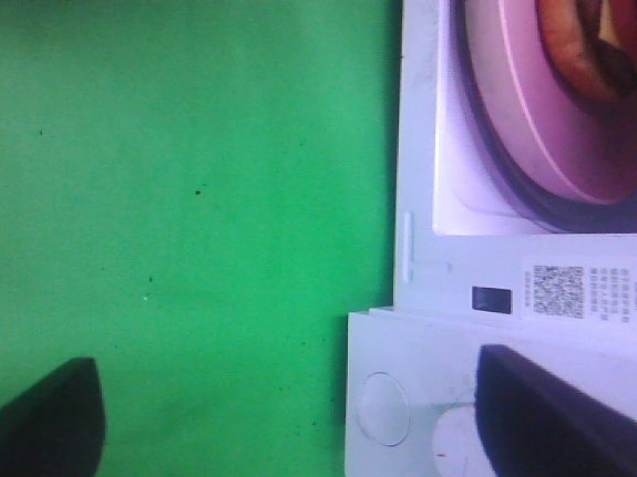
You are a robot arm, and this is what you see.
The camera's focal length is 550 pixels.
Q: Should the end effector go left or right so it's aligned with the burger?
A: Right.
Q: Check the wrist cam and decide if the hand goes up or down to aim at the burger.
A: Up.
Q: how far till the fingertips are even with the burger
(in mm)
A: 247mm.
